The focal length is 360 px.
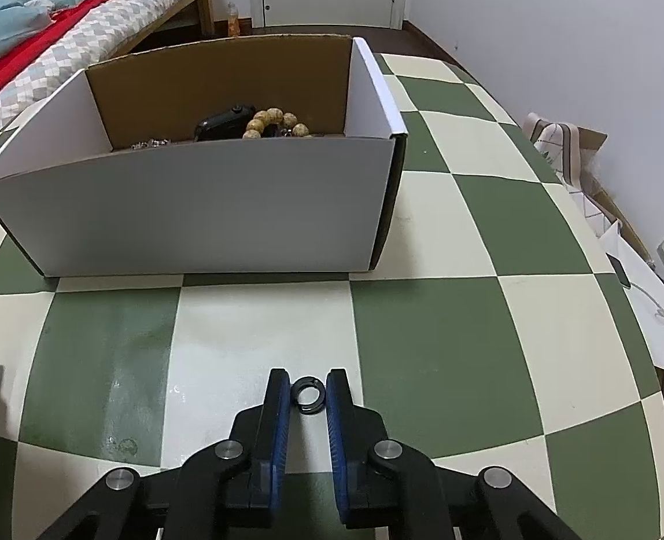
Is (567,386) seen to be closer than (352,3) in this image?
Yes

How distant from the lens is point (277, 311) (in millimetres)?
149

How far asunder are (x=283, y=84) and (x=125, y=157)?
0.131m

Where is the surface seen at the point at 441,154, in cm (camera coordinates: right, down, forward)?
(7.5, -7.9, 22.9)

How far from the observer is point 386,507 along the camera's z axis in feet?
0.194

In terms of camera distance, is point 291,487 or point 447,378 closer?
point 291,487

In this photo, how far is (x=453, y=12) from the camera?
1.306m

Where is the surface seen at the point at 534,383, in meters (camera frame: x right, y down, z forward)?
(0.091, 0.048, 0.134)

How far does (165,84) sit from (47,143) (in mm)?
84

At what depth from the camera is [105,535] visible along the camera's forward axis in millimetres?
39

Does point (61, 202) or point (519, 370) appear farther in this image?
point (519, 370)

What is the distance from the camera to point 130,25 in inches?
26.23

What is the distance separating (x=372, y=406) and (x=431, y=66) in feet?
1.212

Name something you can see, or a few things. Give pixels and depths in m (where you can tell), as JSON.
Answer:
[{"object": "black watch", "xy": [222, 122], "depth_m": 0.182}, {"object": "small black ring", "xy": [309, 394]}, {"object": "white cardboard box", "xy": [194, 202], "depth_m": 0.122}, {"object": "wooden bead bracelet", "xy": [270, 118]}]

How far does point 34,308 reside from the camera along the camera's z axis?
13.9 cm

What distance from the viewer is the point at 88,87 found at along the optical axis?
0.173 meters

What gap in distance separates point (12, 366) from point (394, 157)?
19.6 cm

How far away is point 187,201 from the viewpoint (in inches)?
4.76
